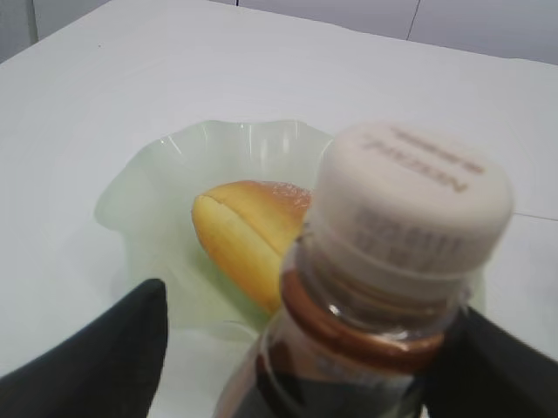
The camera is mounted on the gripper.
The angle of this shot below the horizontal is 37°.
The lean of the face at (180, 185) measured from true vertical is 45°.
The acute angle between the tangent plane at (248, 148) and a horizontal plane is 49°.
